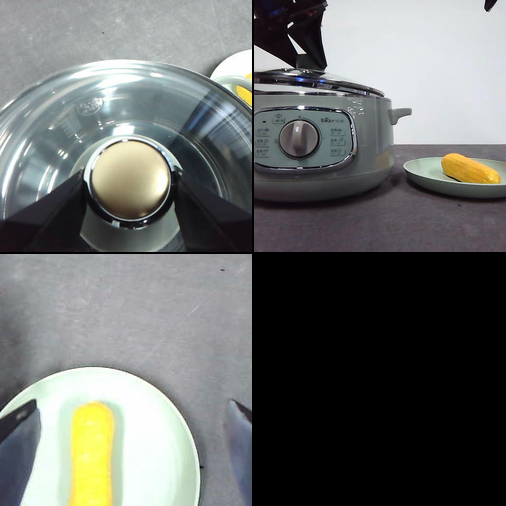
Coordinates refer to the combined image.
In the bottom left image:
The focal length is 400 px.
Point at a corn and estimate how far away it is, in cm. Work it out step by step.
Location: (92, 471)
Endpoints: (71, 473), (111, 475)
Apparent size = sqrt((111 - 71)**2 + (475 - 473)**2) = 40 px
Real size ~ 3.4 cm
Depth = focal length * real size / apparent size = 400 * 3.4 / 40 = 34.0 cm
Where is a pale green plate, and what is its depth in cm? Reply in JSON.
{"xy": [166, 448], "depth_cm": 38.0}
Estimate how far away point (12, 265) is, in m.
0.504
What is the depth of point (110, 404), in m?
0.402
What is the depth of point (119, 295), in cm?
48.2
